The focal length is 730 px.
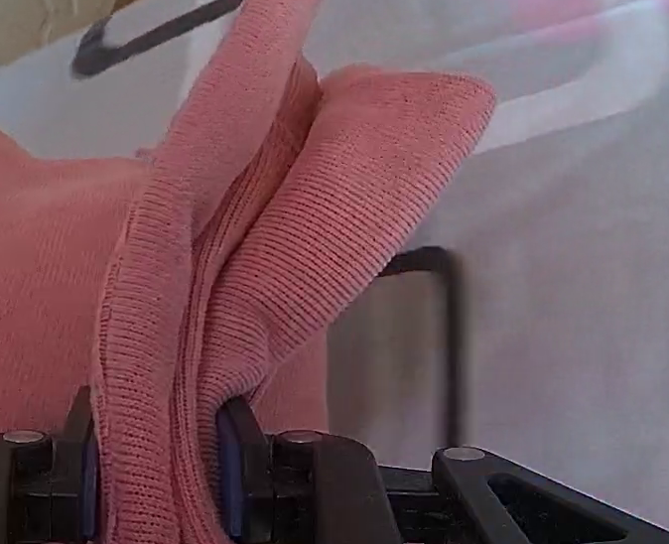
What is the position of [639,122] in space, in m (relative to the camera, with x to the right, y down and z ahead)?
(0.123, -0.055, 0.270)

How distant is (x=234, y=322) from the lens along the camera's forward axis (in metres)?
0.119

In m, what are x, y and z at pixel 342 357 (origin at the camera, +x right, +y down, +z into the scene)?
(0.004, 0.032, 0.280)

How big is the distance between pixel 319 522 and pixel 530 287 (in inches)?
7.58

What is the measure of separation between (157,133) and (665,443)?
1.111 ft

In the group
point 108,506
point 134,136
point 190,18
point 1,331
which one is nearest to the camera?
point 108,506

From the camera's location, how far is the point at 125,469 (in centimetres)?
9.7

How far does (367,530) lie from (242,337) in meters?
0.050

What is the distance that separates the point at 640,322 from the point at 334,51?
0.240 metres

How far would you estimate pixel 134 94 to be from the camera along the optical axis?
1.559 ft

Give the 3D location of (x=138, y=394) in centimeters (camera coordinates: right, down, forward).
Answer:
(-2.8, 1.8, 10.3)

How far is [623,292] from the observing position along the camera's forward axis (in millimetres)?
236

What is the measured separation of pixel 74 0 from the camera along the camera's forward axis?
1390 mm

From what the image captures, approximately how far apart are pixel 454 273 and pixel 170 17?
0.347m

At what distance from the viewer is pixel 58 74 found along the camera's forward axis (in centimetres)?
56.0

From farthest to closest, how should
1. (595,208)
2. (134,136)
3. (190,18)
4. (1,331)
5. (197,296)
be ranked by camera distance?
(190,18)
(134,136)
(595,208)
(1,331)
(197,296)

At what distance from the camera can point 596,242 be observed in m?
0.251

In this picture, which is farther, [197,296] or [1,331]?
[1,331]

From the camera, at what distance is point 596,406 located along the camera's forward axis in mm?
220

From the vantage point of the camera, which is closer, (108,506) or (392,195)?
(108,506)

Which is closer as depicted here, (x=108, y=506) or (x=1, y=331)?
(x=108, y=506)

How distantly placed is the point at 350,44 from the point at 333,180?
0.949ft

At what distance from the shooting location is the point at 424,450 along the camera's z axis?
239 millimetres
